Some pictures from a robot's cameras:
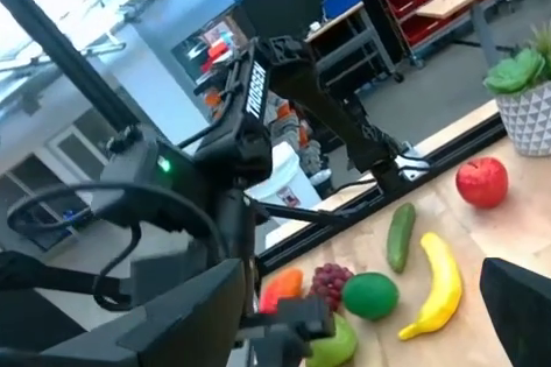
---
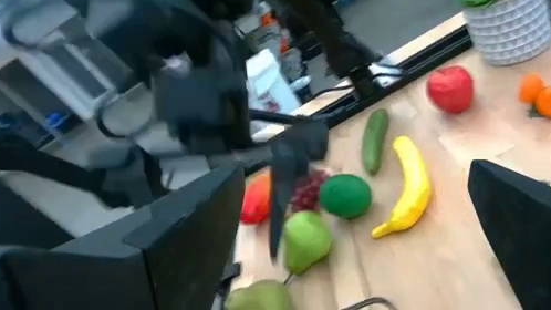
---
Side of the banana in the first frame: right.
